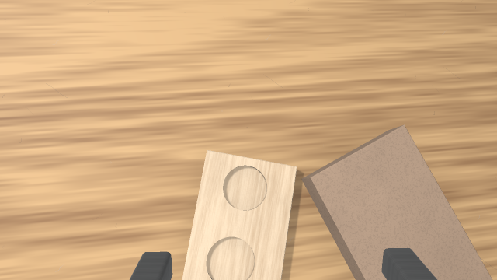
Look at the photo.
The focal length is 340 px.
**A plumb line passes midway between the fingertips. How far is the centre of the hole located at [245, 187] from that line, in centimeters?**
2.8

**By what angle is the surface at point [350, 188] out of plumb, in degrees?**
90

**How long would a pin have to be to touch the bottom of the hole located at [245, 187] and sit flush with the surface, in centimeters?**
0.4

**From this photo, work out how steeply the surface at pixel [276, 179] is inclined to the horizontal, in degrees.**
0

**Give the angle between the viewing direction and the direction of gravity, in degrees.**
12

